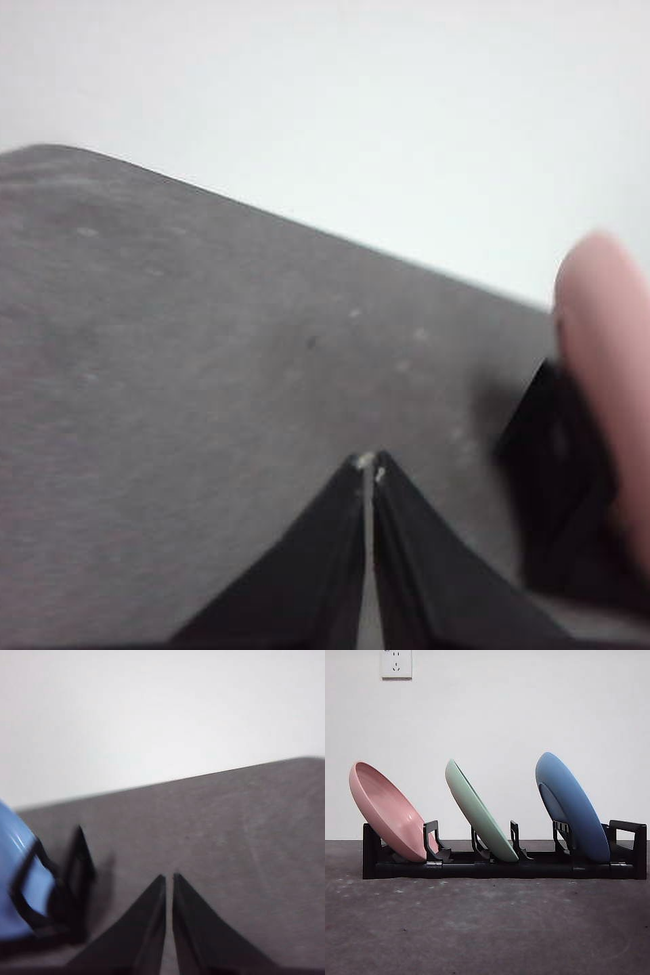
Operator: From the tips of the fingers, how far forward along the approach axis is the pink plate @ <637, 419>? Use a full sentence.
Robot: Along where the gripper points, the separation between its tips and the pink plate @ <637, 419> is 5.5 inches.
Operator: In this wrist-cam shot, is the pink plate @ <637, 419> on the left or the right side of the fingers? Use a full sentence.
Robot: Relative to the gripper, the pink plate @ <637, 419> is on the right.
